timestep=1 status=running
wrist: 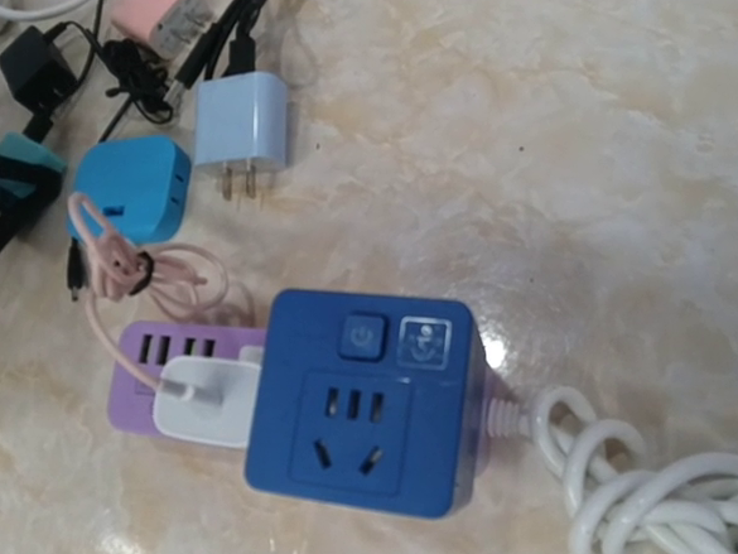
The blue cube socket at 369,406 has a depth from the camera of 17.1cm.
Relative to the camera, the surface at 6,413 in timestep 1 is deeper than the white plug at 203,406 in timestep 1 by 11.4cm.
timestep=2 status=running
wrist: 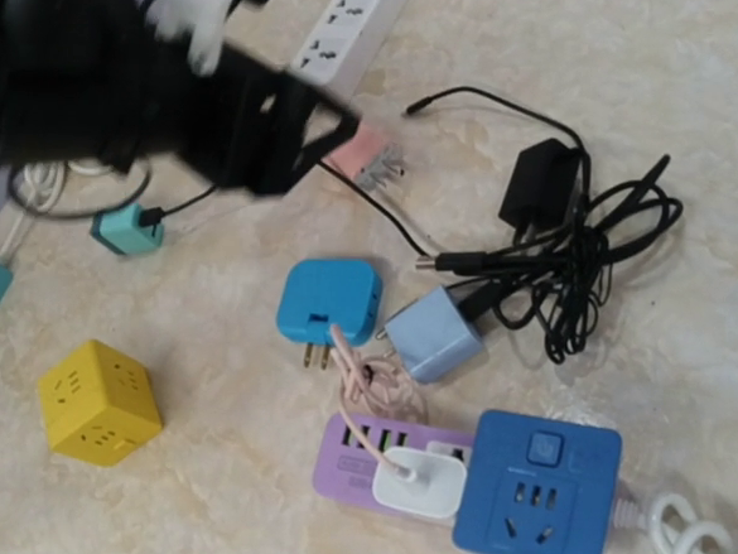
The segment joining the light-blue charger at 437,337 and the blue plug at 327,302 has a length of 8.6cm.
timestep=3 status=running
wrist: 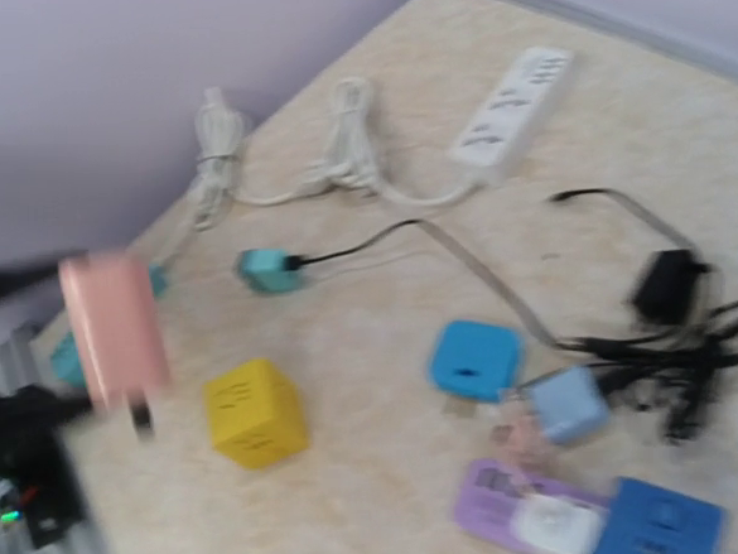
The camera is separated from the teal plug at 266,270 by 57.8cm.
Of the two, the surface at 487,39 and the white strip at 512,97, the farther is the surface at 487,39.
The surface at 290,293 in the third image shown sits 60.5cm from the camera.
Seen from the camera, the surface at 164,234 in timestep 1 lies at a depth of 31.1cm.
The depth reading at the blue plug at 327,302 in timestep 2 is 40.9cm.
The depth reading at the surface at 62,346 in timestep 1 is 31.8cm.
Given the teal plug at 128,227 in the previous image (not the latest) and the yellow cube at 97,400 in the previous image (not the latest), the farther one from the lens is the teal plug.
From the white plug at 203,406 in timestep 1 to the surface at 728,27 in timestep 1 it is 28.0cm.
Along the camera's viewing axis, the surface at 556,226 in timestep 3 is 52.6cm out.
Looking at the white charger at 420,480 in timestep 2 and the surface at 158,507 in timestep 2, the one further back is the surface at 158,507 in timestep 2.
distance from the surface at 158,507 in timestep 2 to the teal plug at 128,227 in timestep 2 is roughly 21.8cm
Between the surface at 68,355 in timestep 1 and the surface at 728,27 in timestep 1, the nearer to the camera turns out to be the surface at 728,27 in timestep 1.
